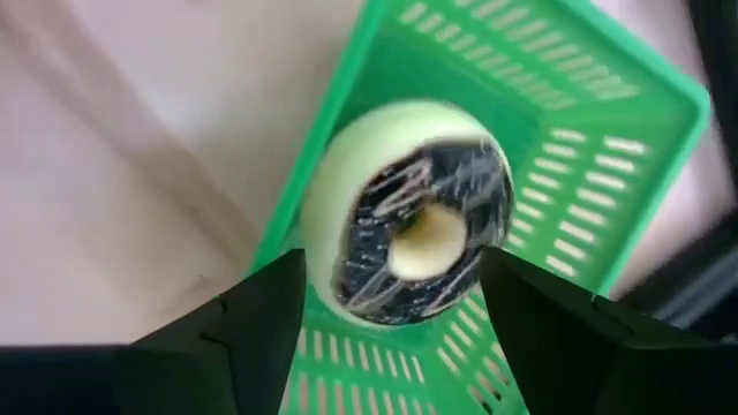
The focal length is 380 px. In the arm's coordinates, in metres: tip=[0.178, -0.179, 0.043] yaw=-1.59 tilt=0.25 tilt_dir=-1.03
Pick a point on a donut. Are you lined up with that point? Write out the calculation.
Donut: pixel (375, 261)
Where the gripper would land: (393, 256)
Offset right in the picture ≈ -0.006 m
Offset up in the picture ≈ -0.001 m
Picture right, in the arm's axes = (cos(yaw), sin(yaw)) = (cos(-1.59), sin(-1.59)) = (-0.019, -1.000)
Picture up, in the arm's axes = (-sin(yaw), cos(yaw)) = (1.000, -0.019)
Move = offset right × picture right + offset up × picture up = -0.006 × (-0.019, -1.000) + (-0.001) × (1.000, -0.019) = (-0.001, 0.006) m
Target = tip + move = (0.178, -0.179) + (-0.001, 0.006) = (0.177, -0.173) m
Length of the move = √((-0.001)² + 0.006²) = 0.006 m
Lined up (within 0.02 m)? 0.006 < 0.02, so yes
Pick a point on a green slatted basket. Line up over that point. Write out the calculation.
Green slatted basket: pixel (593, 113)
Where the gripper would land: (393, 256)
Offset right in the picture ≈ 0.080 m
Offset up in the picture ≈ 0.045 m
Picture right, in the arm's axes = (cos(yaw), sin(yaw)) = (cos(-1.59), sin(-1.59)) = (-0.019, -1.000)
Picture up, in the arm's axes = (-sin(yaw), cos(yaw)) = (1.000, -0.019)
Move = offset right × picture right + offset up × picture up = 0.080 × (-0.019, -1.000) + 0.045 × (1.000, -0.019) = (0.043, -0.081) m
Target = tip + move = (0.178, -0.179) + (0.043, -0.081) = (0.221, -0.260) m
Length of the move = √(0.043² + (-0.081)²) = 0.092 m
Lined up before moving (within 0.02 m)? 0.092 ≥ 0.02, so no
